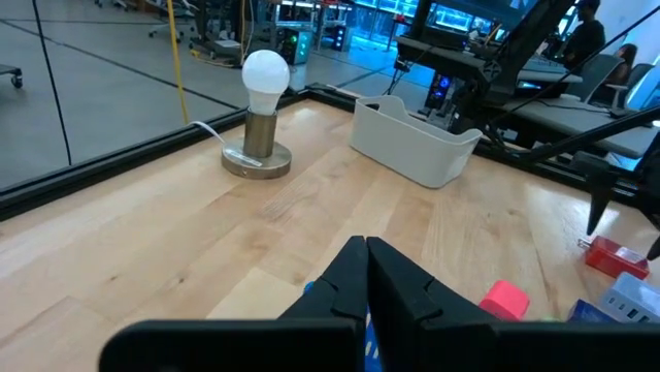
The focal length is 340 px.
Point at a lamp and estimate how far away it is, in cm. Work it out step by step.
Position in the image: (255, 156)
Edges: (256, 52), (256, 178)
Size in the image = 178 - 52 = 126 px
Actual size: about 15.6 cm
Distance = focal length * actual size / size in the image = 340 * 15.6 / 126 = 42.1 cm
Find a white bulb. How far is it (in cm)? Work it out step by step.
Position in the image: (264, 66)
Edges: (266, 50), (266, 114)
Size in the image = 114 - 50 = 64 px
Actual size: about 7.7 cm
Distance = focal length * actual size / size in the image = 340 * 7.7 / 64 = 40.9 cm
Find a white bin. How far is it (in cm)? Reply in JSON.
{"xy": [408, 145], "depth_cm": 52.0}
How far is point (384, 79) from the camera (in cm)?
480.5
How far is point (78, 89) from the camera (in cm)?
261.4
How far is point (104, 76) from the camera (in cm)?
295.5
